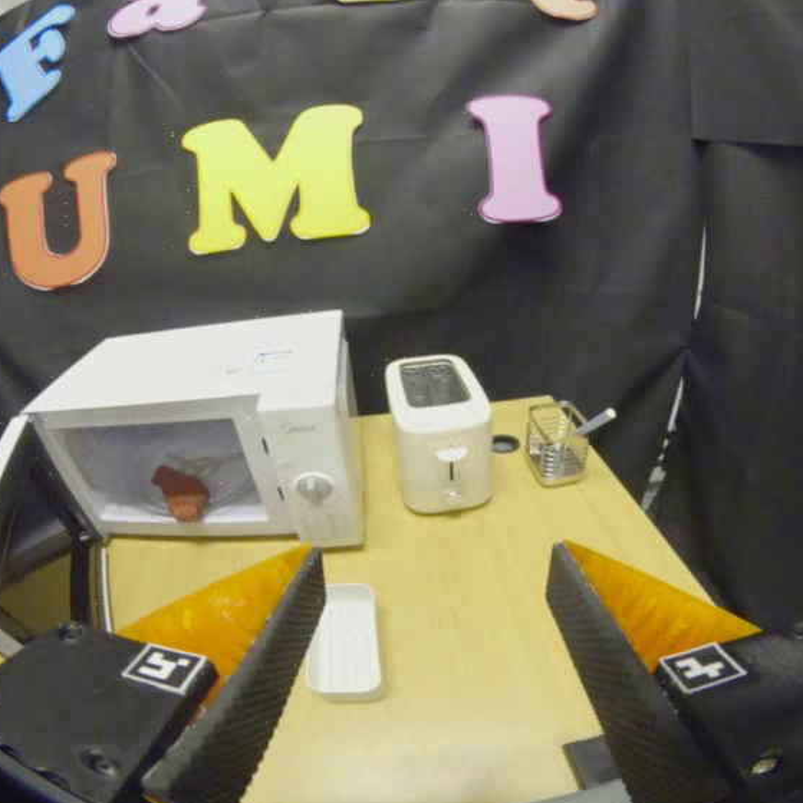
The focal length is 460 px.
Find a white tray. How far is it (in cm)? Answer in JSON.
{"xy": [345, 641], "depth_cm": 40.1}
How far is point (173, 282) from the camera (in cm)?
81.0
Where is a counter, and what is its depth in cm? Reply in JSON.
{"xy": [473, 710], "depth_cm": 32.6}
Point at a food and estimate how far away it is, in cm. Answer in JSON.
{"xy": [181, 490], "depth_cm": 56.7}
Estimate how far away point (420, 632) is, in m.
0.427
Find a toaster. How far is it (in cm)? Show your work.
Location: (438, 433)
Opposite edges: (396, 439), (491, 426)
Size in the image = √((491 − 396)² + (439 − 426)²) = 96 px
Actual size ≈ 12.1 cm
Distance from the camera = focal length × actual size ÷ size in the image = 460 × 12.1 ÷ 96 = 58.0 cm
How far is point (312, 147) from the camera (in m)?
0.771
